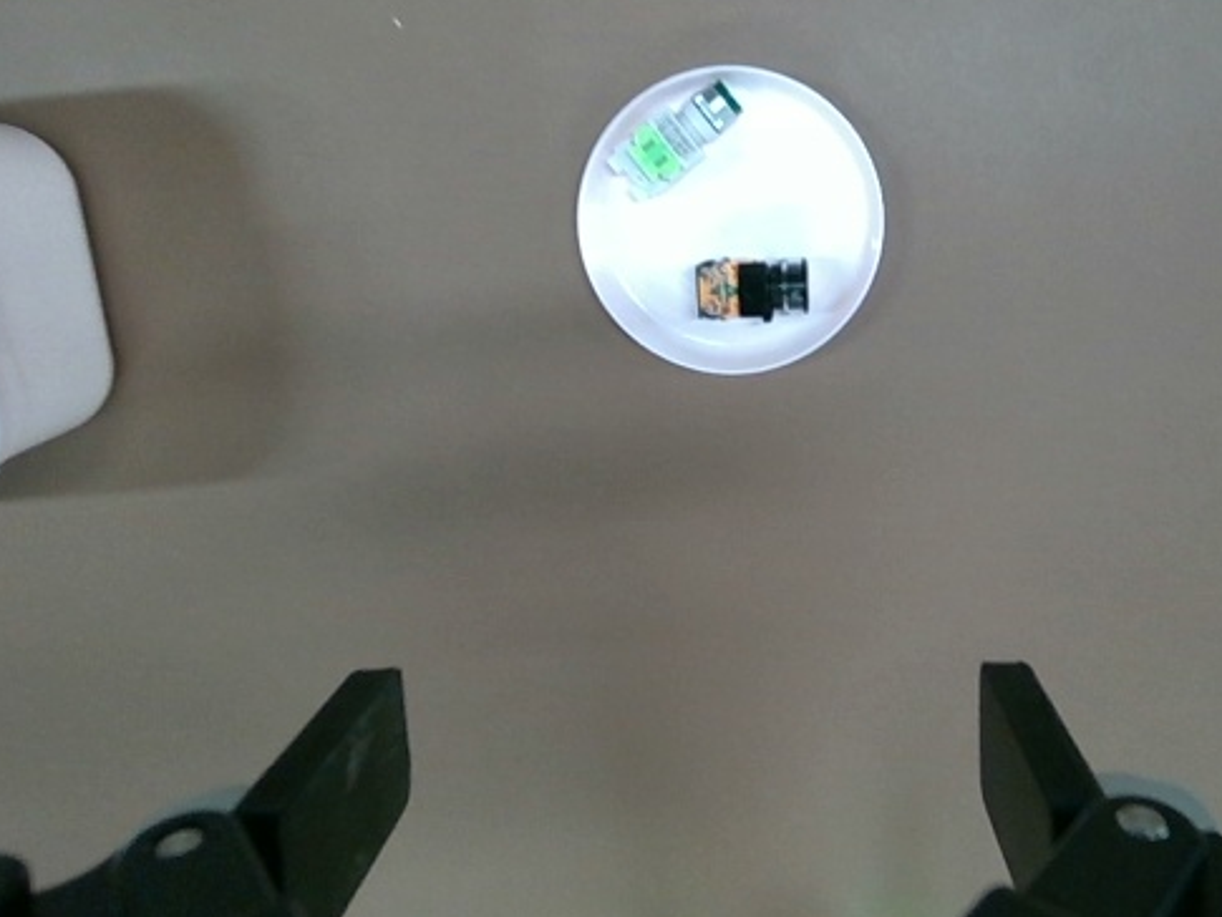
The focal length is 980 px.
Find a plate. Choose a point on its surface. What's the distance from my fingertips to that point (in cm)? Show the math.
Where the fingertips would meet: pixel (692, 683), depth ~ 16.4 cm
Plate: pixel (787, 185), depth ~ 59.8 cm
Forward = object depth - fingertip depth = 59.8 - 16.4 = 43.4 cm
Right of the fingertips ~ 3.0 cm
Down from the fingertips ~ -14.8 cm
Total distance = sqrt(forward**2 + right**2 + down**2) = sqrt(43.4**2 + 3.0**2 + (-14.8)**2) = 46.0 cm
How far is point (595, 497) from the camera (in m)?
0.64
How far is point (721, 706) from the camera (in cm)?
65.8
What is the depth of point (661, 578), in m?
0.65
